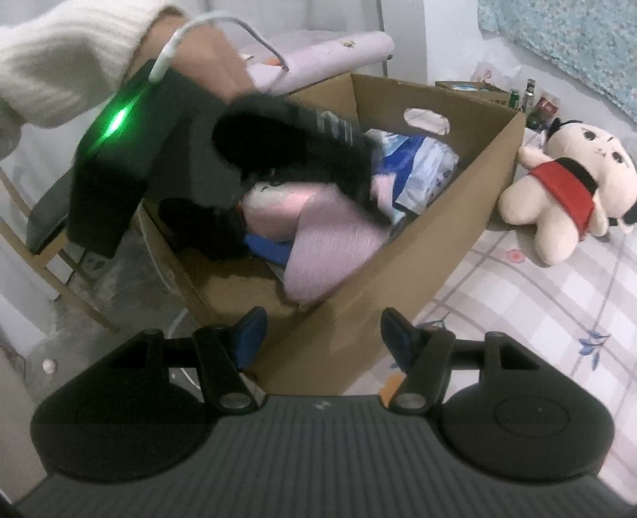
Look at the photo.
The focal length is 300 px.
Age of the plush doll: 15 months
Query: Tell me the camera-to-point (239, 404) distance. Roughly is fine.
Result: It's about 0.06 m away.
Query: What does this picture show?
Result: A gripper faces an open cardboard box filled with assorted items, with a hand in a white knitted sleeve and a black device with a green light above it and a plush doll to the right.
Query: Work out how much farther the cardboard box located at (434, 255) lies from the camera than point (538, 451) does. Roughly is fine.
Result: 0.18 m farther.
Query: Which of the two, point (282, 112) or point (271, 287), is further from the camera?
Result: Looks like point (271, 287).
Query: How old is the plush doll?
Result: 15 months
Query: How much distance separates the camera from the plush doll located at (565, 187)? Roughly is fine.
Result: It's roughly 0.22 m from the lens.
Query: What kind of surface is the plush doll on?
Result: It is on a pale checked fabric with a floral pattern.
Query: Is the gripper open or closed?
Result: It is open.
